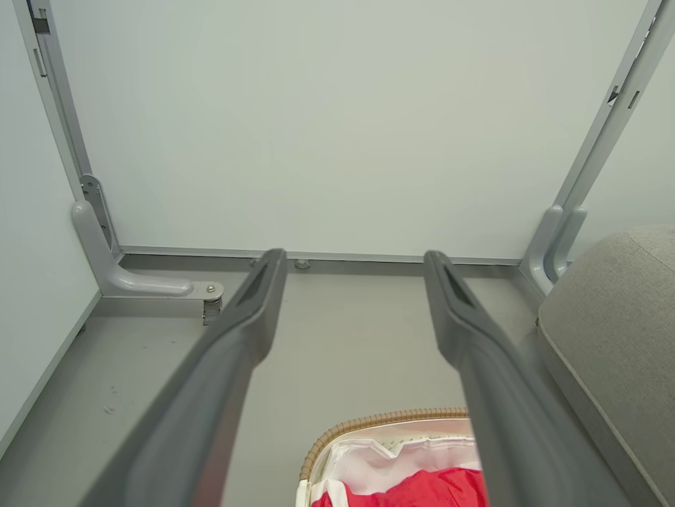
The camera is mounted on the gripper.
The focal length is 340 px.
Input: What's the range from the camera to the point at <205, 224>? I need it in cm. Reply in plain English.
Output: The point at <205, 224> lies at roughly 73.6 cm from the camera.
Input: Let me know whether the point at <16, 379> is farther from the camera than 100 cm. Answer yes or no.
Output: no
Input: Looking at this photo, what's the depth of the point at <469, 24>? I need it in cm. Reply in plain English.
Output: Measured from the camera, the point at <469, 24> is 55.9 cm away.
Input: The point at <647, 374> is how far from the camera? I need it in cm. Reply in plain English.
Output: The distance between the lens and the point at <647, 374> is 41.3 cm.
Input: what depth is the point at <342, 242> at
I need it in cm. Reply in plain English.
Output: From the viewpoint of this photo, the point at <342, 242> is 78.9 cm away.
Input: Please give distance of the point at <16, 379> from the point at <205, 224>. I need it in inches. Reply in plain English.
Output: The 3D distance between the point at <16, 379> and the point at <205, 224> comes to 16.1 in.
